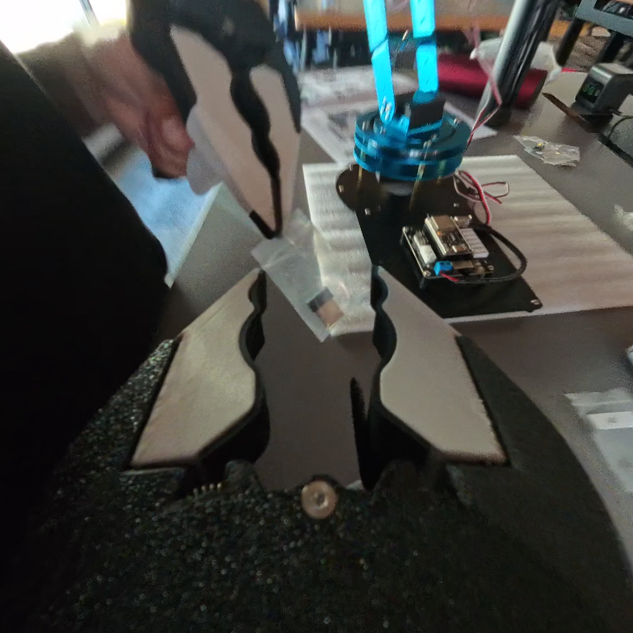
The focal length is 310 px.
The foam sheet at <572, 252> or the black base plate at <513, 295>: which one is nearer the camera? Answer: the black base plate
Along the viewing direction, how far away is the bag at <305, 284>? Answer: 14.7 centimetres
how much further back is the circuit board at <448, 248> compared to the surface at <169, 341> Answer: 16.5 centimetres
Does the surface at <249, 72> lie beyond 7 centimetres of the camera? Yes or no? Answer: yes
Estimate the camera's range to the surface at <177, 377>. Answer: 8.1 centimetres
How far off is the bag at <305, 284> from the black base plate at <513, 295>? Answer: 20.9 centimetres
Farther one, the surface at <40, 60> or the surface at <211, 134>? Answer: the surface at <40, 60>
